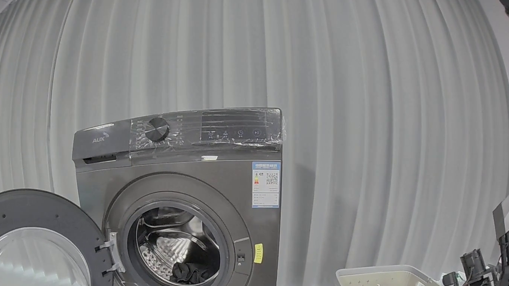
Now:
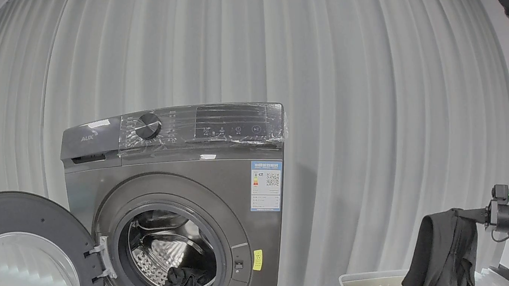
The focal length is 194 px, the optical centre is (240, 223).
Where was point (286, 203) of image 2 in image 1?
[285, 201]
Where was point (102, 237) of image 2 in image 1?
[112, 233]
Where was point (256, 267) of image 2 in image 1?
[257, 260]
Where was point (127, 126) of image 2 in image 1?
[137, 129]
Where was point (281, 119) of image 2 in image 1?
[280, 123]
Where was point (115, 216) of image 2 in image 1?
[125, 213]
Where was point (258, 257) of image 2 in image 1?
[259, 251]
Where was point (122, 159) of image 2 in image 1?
[132, 159]
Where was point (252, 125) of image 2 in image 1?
[253, 129]
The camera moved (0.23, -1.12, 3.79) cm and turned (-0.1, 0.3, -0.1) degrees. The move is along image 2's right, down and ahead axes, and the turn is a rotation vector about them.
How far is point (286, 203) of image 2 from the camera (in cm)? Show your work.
Match in image 1: (285, 201)
Lens distortion: small
Without the rotation = (285, 201) rotated by (0.1, -0.3, 0.1) degrees = (284, 201)
Parallax in x = 284 - 286 = -2 px, too small to triangulate
Depth by eye ≈ 90.6 cm
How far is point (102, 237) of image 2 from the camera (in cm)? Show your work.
Match in image 1: (112, 233)
Lens distortion: too large to triangulate
Depth by eye ≈ 47.7 cm
